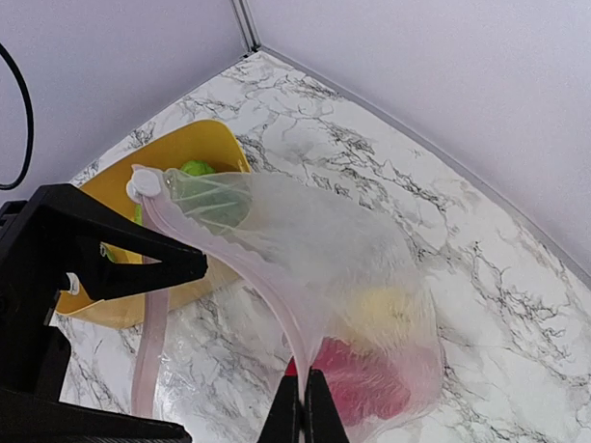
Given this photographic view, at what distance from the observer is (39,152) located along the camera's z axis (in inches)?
23.68

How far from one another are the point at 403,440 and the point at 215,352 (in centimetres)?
24.7

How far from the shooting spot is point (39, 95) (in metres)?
0.529

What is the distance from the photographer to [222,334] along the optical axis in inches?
15.64

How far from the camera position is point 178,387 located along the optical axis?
0.368 meters

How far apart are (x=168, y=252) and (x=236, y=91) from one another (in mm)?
595

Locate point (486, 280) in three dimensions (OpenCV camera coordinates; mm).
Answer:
(238, 73, 363)

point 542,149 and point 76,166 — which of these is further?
point 76,166

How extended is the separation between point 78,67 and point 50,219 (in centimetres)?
65.0

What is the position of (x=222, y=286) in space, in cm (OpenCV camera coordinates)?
(-9.8, 8.6, 43.1)

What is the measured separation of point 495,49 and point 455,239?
0.795ft

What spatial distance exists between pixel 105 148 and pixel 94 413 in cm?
80.0

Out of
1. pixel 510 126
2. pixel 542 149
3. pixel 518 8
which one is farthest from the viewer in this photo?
pixel 510 126

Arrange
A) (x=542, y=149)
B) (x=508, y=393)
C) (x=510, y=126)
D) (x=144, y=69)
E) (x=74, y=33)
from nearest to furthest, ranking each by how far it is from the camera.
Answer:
(x=508, y=393) < (x=542, y=149) < (x=510, y=126) < (x=74, y=33) < (x=144, y=69)

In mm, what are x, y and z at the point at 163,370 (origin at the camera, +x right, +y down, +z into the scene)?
(-173, 195, 383)

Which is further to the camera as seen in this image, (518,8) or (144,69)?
(144,69)

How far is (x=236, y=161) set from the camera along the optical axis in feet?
1.519

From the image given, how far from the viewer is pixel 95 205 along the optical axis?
13.2 centimetres

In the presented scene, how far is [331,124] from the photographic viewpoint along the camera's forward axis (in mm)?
548

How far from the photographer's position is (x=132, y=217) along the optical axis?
0.507 metres

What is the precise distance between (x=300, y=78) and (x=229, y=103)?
152mm

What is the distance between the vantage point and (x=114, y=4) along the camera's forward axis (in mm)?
521

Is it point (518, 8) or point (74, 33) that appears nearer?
point (518, 8)
